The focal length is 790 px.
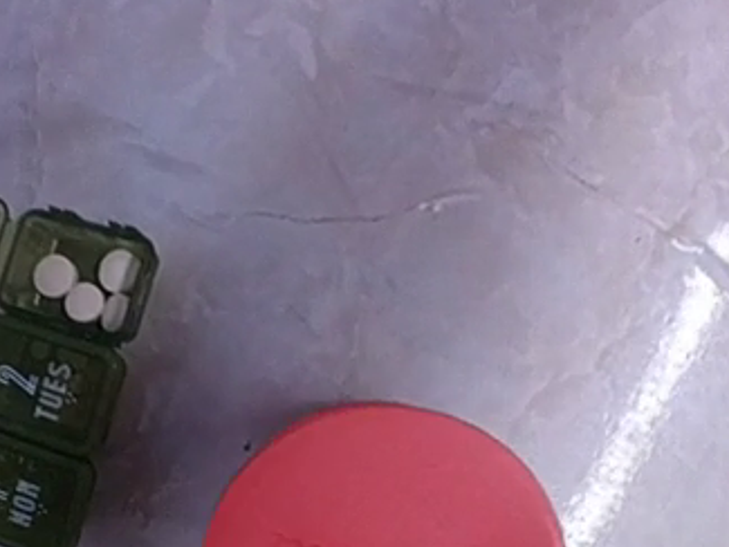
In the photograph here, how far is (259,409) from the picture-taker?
211 millimetres

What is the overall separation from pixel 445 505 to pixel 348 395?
114 millimetres

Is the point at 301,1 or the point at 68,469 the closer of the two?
the point at 68,469

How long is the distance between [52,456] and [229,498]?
105 mm

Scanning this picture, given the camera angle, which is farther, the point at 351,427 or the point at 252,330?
the point at 252,330

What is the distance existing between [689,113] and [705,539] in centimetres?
12.8

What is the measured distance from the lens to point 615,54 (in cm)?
23.3

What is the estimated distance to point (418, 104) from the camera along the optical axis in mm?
227

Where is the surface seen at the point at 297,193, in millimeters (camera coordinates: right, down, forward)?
(-19, -22, 221)

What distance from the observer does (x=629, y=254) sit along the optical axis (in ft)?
0.728

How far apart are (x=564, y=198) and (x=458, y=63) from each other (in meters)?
0.050

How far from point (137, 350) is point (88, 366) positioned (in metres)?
0.024

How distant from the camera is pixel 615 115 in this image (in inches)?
9.03

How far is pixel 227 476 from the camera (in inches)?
8.17

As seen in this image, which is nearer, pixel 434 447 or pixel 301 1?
pixel 434 447

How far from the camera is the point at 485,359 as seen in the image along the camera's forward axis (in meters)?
0.215

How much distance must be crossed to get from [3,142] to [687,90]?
21.2cm

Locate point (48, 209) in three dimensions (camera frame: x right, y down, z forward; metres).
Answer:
(-0.084, -0.017, 0.199)

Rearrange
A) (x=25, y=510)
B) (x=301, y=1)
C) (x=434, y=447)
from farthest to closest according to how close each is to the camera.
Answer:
(x=301, y=1)
(x=25, y=510)
(x=434, y=447)

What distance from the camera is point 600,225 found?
0.732 ft

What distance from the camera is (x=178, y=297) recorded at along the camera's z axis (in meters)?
0.215

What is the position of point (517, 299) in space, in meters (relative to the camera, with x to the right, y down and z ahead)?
(0.042, 0.007, 0.218)

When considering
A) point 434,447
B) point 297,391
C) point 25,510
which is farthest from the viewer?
point 297,391
